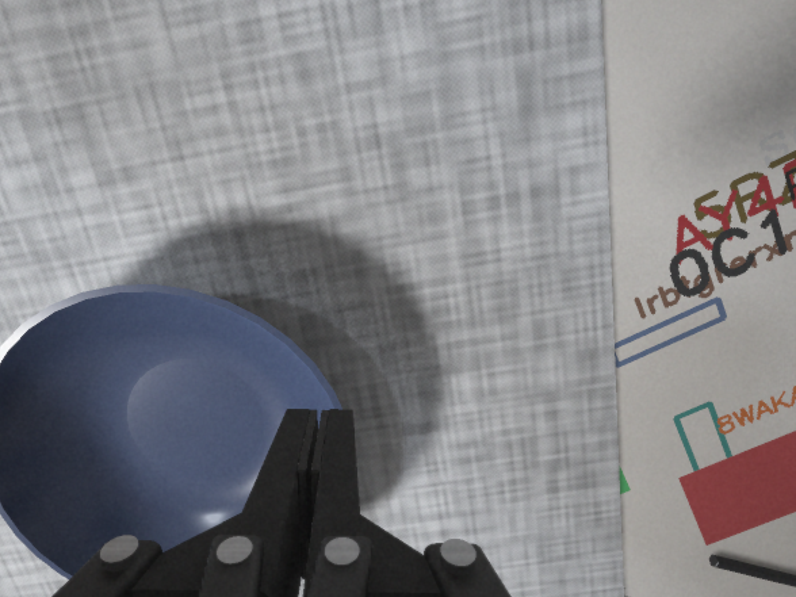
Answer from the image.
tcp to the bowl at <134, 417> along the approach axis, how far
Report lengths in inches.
4.8 inches.
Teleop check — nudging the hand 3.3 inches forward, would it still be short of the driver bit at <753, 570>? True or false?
True.
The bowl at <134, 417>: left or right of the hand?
Left.
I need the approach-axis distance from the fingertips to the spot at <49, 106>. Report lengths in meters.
0.126 meters.
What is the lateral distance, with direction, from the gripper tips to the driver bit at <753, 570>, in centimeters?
Right 22.1 centimeters.
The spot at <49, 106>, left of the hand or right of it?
Left.
